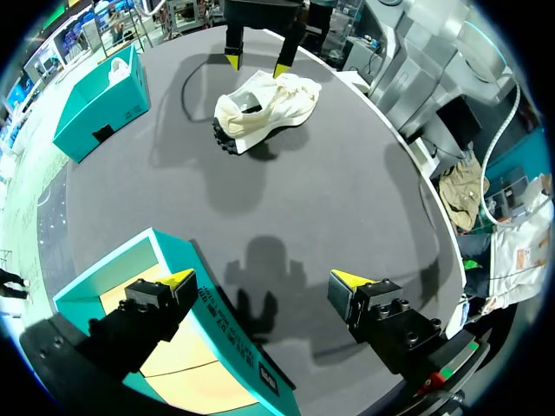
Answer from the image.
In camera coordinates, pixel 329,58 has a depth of 163 centimeters.
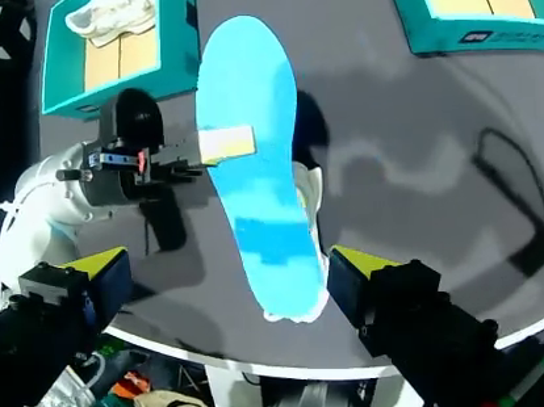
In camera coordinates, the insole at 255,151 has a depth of 20 centimeters.
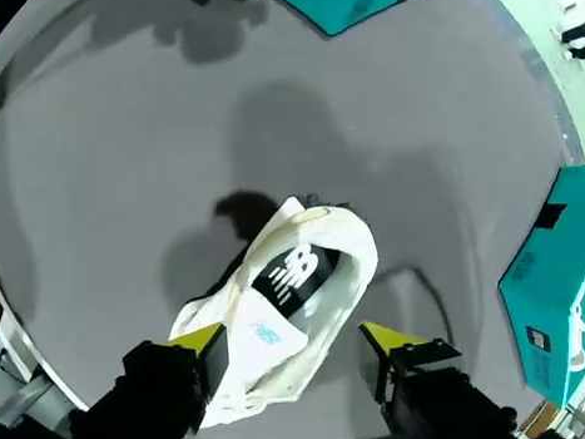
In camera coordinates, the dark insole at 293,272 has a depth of 22 centimeters.
